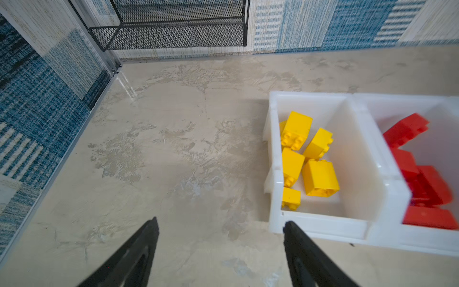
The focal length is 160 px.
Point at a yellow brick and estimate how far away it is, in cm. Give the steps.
Pixel: (318, 171)
Opposite edges: (317, 160), (323, 196)
Size in the image = sqrt((323 - 317)^2 + (196 - 160)^2) = 36 px
Actual size ≈ 4.9 cm
Depth = focal length * actual size / size in the image = 160 * 4.9 / 36 = 21.8 cm
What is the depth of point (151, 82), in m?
0.420
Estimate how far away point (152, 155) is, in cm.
29.5
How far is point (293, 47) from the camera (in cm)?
46.7
